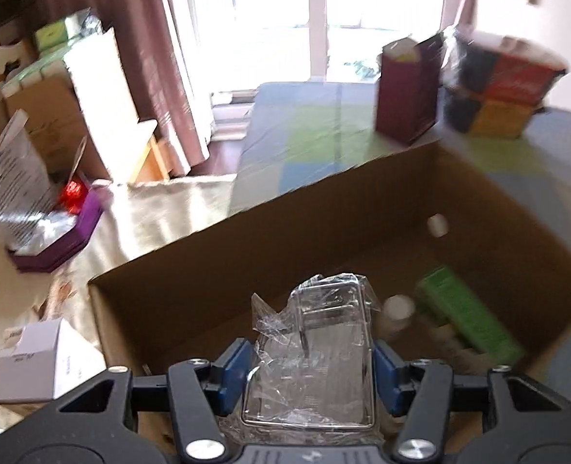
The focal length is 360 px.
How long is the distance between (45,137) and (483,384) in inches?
44.48

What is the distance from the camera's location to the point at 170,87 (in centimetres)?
142.7

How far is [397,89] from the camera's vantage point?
0.471 meters

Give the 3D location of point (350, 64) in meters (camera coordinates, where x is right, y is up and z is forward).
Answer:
(0.319, 0.866, 1.692)

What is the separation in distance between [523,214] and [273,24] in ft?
5.548

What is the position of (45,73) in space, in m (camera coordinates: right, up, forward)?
(-0.658, 0.440, 0.751)

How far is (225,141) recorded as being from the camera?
1870 mm

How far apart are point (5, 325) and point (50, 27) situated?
0.953m

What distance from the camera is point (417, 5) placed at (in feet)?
4.616

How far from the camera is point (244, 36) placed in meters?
1.636

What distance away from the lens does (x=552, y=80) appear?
1.344 feet

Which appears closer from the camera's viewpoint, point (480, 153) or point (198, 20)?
point (480, 153)

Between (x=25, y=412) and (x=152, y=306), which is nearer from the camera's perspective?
(x=152, y=306)

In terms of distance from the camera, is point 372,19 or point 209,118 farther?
point 209,118

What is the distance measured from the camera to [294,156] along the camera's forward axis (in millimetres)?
515

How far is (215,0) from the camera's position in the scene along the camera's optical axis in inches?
58.38

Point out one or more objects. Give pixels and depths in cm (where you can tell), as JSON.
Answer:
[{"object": "green carton", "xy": [465, 313], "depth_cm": 27.4}, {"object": "white-capped bottle", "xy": [399, 311], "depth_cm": 29.3}, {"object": "plastic-wrapped wire rack", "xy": [314, 361]}, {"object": "open cardboard box", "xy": [271, 260], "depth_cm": 31.3}]

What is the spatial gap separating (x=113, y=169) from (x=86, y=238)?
0.305m
